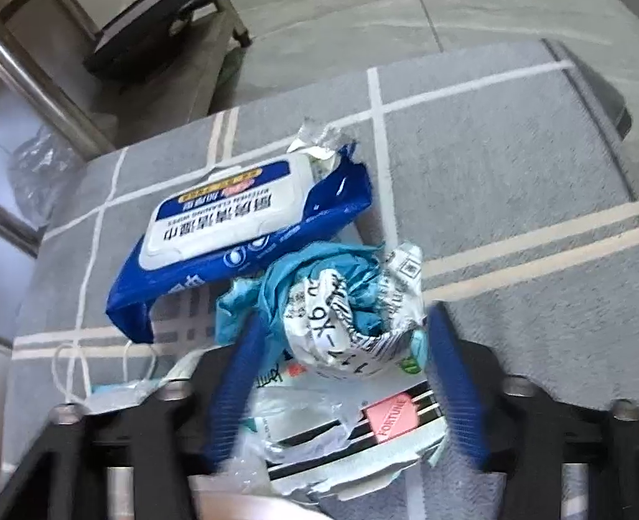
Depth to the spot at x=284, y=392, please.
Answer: 0.146 m
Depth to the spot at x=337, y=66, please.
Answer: 0.634 m
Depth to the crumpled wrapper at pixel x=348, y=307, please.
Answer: 0.116 m
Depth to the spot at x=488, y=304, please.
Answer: 0.162 m
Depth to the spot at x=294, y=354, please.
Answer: 0.119 m
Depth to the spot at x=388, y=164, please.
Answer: 0.216 m
